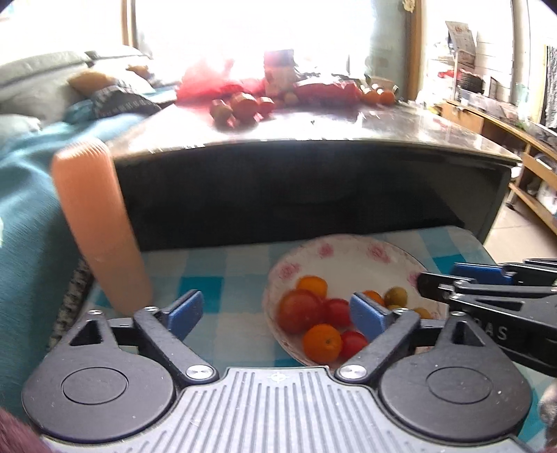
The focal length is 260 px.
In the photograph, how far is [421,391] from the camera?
0.155 ft

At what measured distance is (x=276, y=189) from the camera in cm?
30.2

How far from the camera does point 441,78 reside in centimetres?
149.5

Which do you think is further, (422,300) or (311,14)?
(311,14)

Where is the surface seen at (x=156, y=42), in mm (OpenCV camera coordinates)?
(-1313, -2088, 2014)

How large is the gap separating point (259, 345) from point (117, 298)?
15.7cm

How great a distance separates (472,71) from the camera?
1204 millimetres

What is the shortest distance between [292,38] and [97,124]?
100.30 inches

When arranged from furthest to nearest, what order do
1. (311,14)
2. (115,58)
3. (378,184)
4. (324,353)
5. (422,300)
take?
(311,14) → (115,58) → (378,184) → (422,300) → (324,353)

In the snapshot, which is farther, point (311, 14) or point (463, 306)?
point (311, 14)

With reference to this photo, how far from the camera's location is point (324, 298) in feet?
0.815

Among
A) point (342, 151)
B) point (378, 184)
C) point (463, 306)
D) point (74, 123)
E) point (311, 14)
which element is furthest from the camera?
point (311, 14)

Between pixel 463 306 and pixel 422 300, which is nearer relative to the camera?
pixel 463 306

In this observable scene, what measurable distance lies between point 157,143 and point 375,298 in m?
0.297

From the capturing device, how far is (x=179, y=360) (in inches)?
2.56

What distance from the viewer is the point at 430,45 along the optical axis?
147.1cm

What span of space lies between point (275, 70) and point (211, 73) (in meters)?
0.173

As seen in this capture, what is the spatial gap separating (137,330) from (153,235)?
0.279m

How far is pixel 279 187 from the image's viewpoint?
0.300 metres

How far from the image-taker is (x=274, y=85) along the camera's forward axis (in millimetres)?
571

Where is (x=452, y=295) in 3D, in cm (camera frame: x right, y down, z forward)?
(9.8, 3.4, 12.0)

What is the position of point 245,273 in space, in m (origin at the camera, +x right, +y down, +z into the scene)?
(-0.039, 0.046, 0.315)

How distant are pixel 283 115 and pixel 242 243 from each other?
0.649 feet
